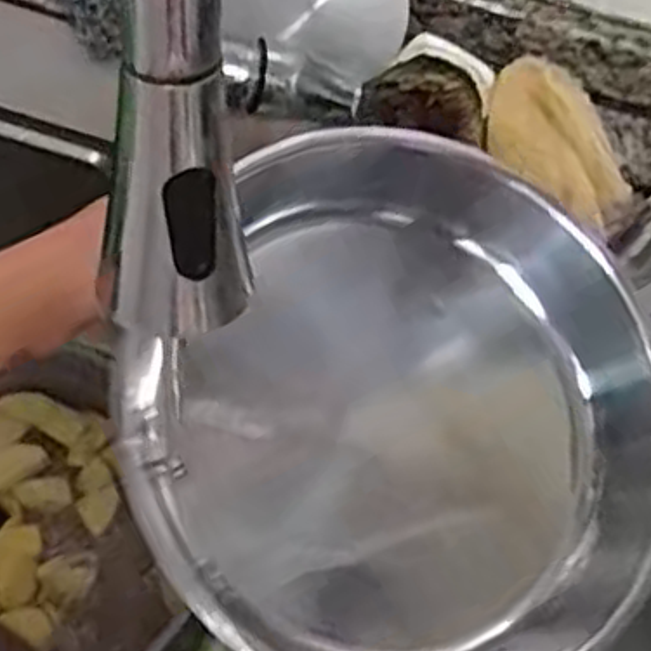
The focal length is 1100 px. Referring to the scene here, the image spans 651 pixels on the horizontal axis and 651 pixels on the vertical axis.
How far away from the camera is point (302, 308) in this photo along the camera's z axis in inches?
22.97

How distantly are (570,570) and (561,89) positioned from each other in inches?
11.24

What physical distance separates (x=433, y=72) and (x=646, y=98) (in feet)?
0.503

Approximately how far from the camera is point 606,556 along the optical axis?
52.5cm

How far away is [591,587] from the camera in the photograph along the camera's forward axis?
0.526 metres

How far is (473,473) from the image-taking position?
62.2 centimetres

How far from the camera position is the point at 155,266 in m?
0.363

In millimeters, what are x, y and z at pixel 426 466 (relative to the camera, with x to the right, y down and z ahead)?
(55, 78, 620)

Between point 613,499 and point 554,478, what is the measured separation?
9.9cm

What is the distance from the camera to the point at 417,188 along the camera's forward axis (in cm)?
56.4

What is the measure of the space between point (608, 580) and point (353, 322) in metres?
0.178

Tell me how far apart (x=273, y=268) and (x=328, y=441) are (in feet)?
0.334

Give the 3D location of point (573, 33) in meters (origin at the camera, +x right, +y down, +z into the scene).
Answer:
(0.147, -0.173, 0.668)

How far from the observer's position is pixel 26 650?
67.5 cm

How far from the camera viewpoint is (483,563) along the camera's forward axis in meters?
0.638

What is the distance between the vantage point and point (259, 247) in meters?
0.572

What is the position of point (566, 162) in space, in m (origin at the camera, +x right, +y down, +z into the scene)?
(0.138, -0.094, 0.647)
